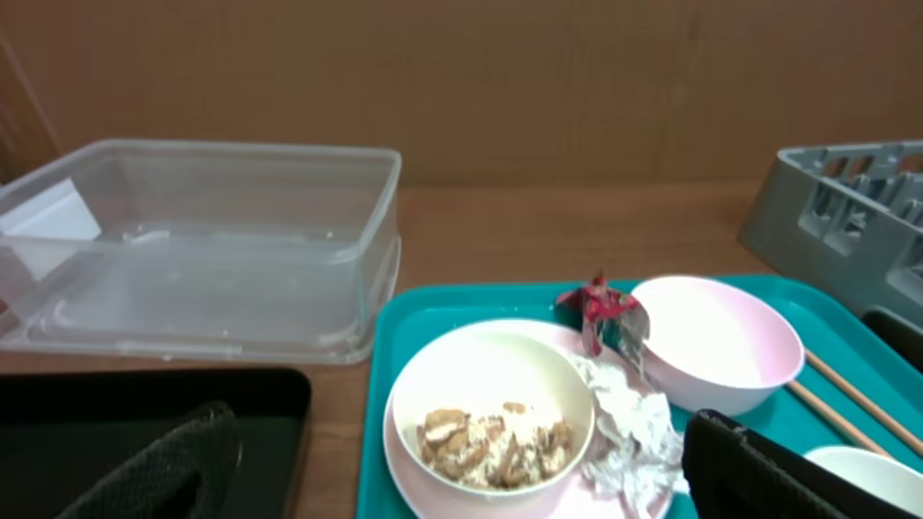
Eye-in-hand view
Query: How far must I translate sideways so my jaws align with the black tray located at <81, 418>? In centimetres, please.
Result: 25.9 left
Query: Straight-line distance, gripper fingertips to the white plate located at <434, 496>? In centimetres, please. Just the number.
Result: 18.7
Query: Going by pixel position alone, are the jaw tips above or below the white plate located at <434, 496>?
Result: Above.
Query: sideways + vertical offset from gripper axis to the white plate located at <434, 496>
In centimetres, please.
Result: 1.5 left and 15.7 down
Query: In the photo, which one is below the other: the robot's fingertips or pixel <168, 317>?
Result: The robot's fingertips.
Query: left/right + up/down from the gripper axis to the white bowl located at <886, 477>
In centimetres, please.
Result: 19.0 right and 10.6 down
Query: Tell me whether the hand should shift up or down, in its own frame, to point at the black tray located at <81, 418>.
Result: down
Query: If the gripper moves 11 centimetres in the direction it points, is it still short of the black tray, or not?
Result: Yes.
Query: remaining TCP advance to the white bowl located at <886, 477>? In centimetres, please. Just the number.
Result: 7.3
